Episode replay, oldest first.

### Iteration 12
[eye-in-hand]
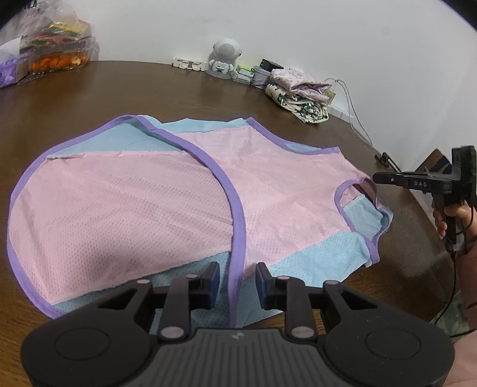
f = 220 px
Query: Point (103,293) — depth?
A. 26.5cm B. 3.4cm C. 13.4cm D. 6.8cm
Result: C.
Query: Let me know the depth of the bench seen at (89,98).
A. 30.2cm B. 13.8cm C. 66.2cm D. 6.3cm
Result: A.

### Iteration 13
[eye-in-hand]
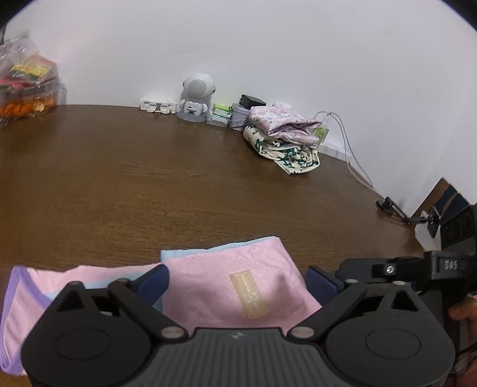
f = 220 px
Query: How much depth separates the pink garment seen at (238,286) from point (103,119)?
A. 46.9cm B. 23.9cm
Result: B.
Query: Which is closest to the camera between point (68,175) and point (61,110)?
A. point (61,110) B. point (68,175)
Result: B.
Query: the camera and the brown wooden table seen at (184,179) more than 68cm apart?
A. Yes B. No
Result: B.
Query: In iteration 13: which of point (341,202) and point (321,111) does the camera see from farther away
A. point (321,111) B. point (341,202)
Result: A.
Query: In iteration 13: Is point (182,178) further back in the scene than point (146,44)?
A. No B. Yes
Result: A.
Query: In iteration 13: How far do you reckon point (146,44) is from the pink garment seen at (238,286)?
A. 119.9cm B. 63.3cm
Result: B.
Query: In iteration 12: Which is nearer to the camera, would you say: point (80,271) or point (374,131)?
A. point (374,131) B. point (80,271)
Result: B.
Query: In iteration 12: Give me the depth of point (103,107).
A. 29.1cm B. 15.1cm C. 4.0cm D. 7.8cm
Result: A.
